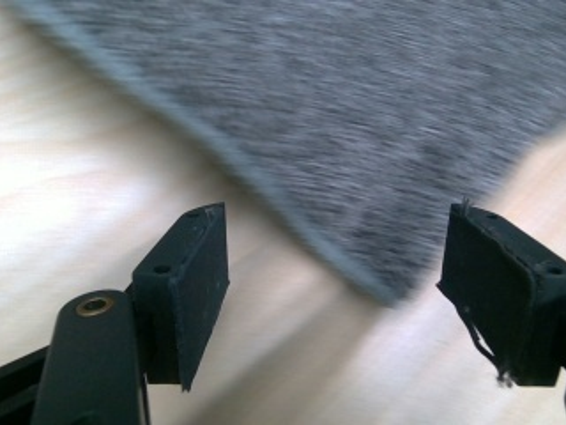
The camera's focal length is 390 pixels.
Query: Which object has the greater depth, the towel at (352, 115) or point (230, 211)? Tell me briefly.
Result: That would be the towel at (352, 115).
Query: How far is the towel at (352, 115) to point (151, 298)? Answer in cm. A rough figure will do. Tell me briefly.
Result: About 11 centimetres, straight-line.
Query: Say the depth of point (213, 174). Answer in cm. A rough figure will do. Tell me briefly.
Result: It's roughly 13 centimetres from the lens.
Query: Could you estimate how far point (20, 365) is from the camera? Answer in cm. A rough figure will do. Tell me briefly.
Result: 6 centimetres from the camera.
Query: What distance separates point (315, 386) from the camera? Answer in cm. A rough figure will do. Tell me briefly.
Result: I'd say 11 centimetres.
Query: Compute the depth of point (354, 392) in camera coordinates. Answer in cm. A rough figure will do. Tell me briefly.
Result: It's about 11 centimetres away.
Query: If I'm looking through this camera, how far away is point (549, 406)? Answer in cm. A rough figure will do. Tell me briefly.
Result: I'd say 12 centimetres.
